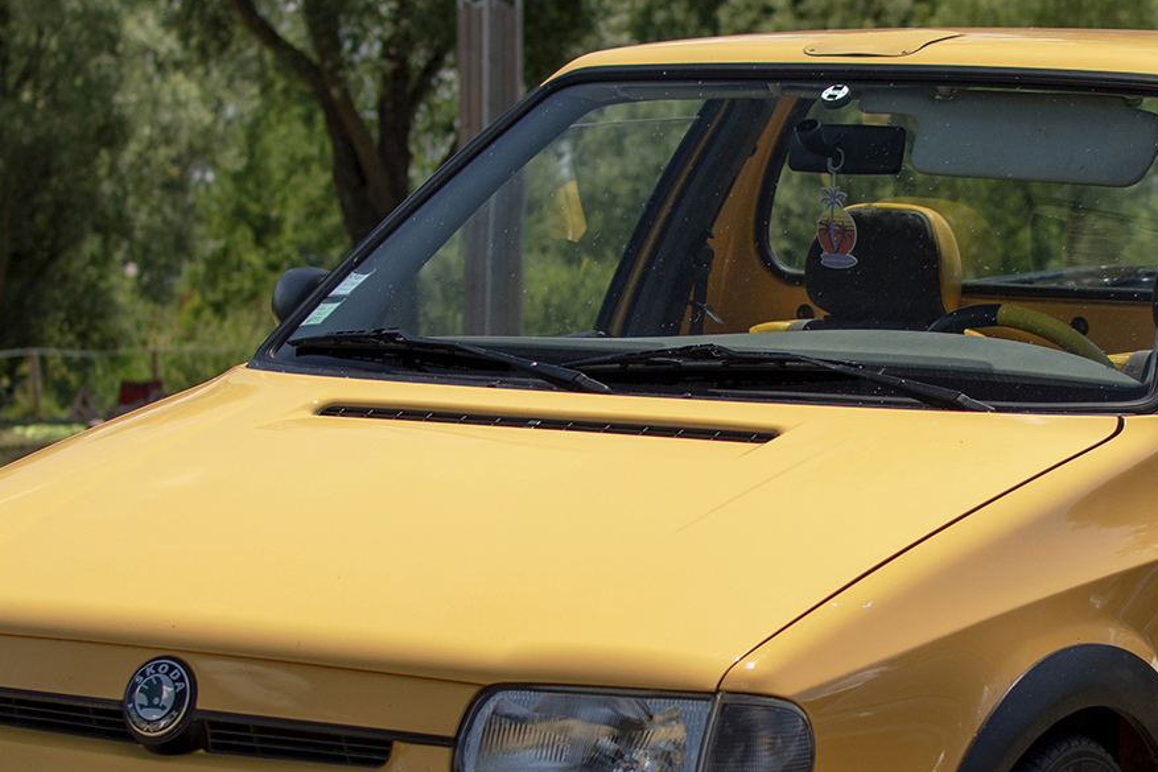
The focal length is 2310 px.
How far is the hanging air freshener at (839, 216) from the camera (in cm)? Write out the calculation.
Edge pixels: (837, 151), (837, 268)
Physical size ≈ 21.9 cm
Size in the image = 268 - 151 = 117 px
Distance from the camera = focal length × physical size / size in the image = 2310 × 21.9 / 117 = 432.4 cm
